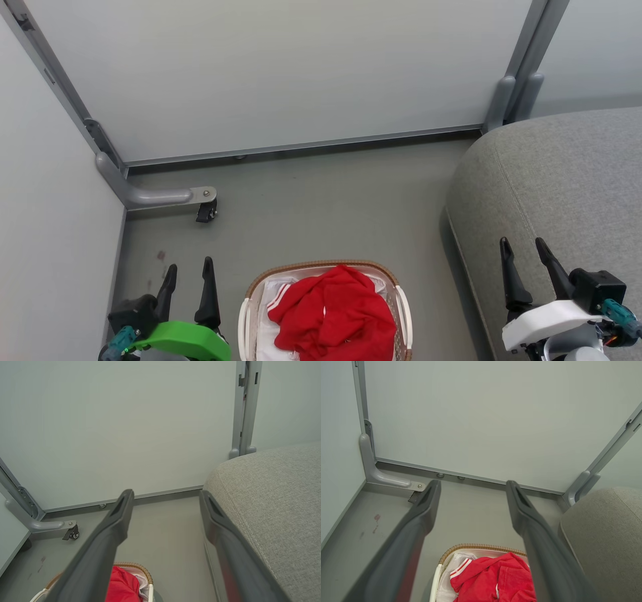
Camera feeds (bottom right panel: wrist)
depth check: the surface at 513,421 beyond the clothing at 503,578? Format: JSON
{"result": true}

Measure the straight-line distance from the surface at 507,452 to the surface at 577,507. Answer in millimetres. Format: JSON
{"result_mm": 327}

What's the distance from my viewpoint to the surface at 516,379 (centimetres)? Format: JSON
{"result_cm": 50.7}

